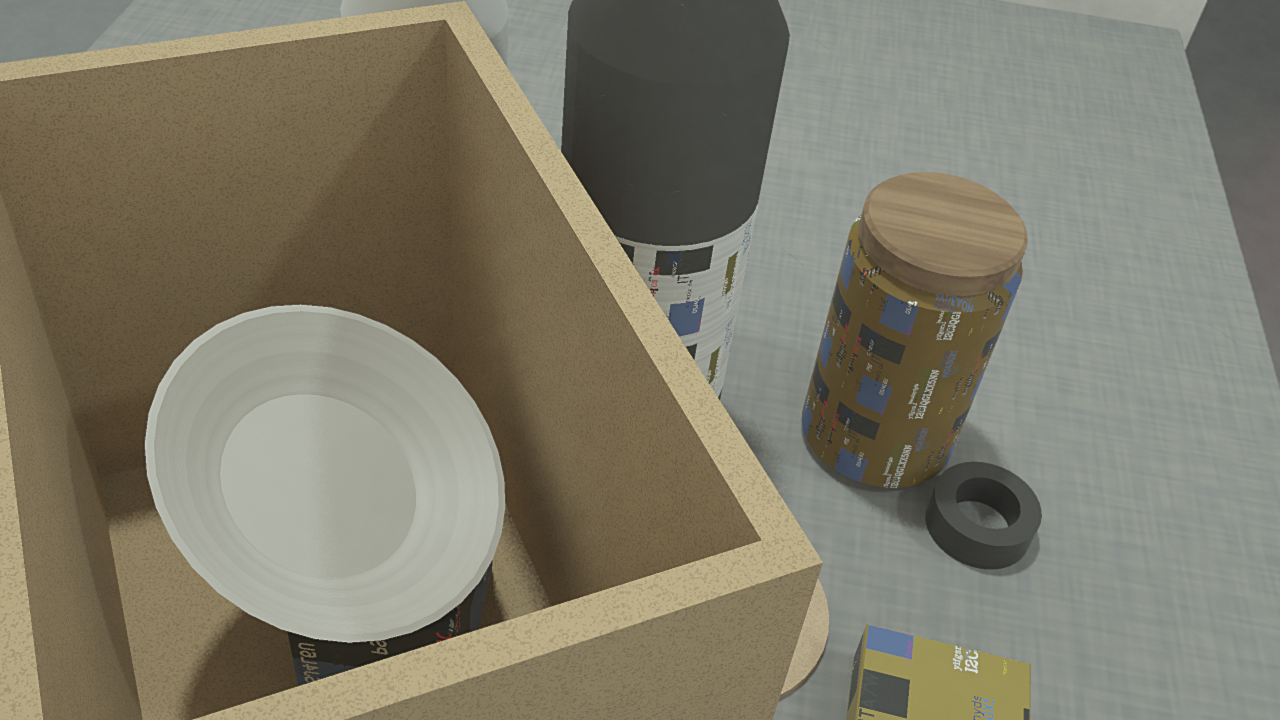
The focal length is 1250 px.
Please compute the straight-line distance between pixel (x=468, y=370) and the jar seen at (x=912, y=326). Use inches. Tell me briefly.
It's about 8.5 inches.
From this vantage point, how far off is the plate seen at (x=325, y=473)? Use inches. Tell me briefly.
That's 19.2 inches.
For this image, determine the depth of the jar seen at (x=912, y=326). Use inches. Tell me briefly.
The jar seen at (x=912, y=326) sits about 21.8 inches away.
What's the length of the vector from pixel (x=452, y=665) to the plate seen at (x=325, y=473)? Use inches. Tell me briefly.
That's roughly 8.2 inches.
the camera and pixel (x=381, y=555) more than 40 inches apart? (yes/no)
No
How far off is pixel (x=534, y=597) from pixel (x=493, y=435)? Use inches. Tell me briefly.
Close to 3.2 inches.
